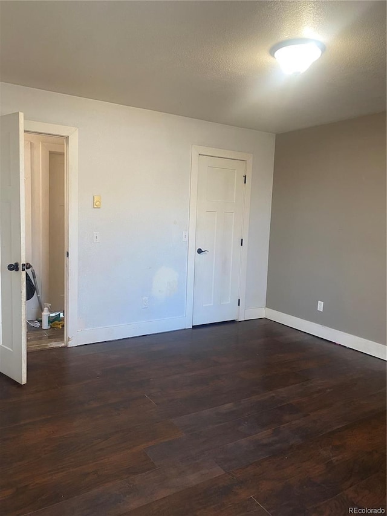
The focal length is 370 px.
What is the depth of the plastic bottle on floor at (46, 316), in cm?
427.3
